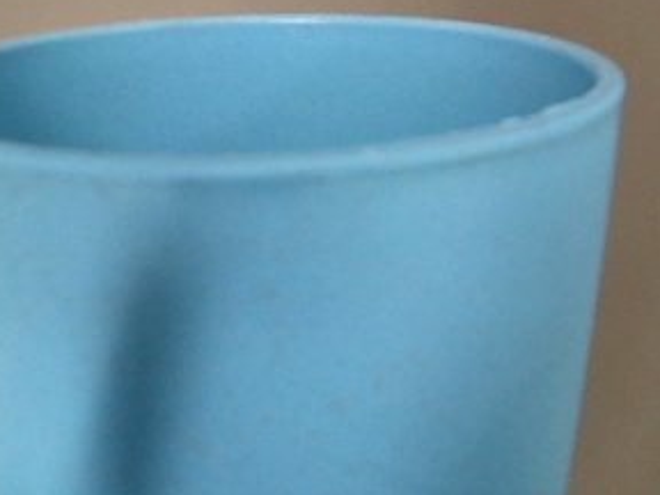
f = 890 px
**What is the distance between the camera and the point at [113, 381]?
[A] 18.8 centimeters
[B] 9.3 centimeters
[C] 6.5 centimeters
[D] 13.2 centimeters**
B

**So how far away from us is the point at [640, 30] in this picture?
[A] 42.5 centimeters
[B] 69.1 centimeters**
A

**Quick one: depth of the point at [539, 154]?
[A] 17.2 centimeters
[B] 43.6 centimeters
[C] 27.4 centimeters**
A

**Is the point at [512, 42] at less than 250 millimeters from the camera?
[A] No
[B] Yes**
B

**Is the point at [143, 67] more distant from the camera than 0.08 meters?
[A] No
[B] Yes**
B

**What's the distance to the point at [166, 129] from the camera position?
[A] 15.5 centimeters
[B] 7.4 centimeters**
A

